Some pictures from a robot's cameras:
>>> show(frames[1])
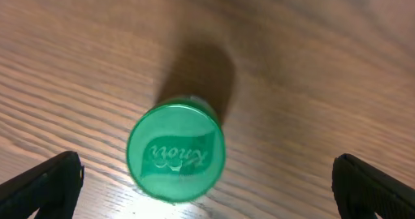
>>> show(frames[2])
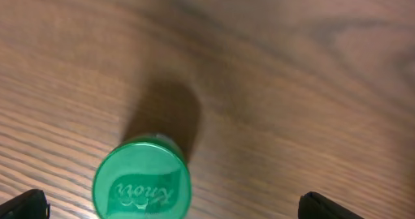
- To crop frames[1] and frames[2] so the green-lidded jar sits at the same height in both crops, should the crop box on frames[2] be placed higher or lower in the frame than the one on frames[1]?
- lower
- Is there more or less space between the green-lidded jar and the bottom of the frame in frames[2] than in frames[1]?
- less
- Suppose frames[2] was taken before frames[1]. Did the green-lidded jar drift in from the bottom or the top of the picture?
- the bottom
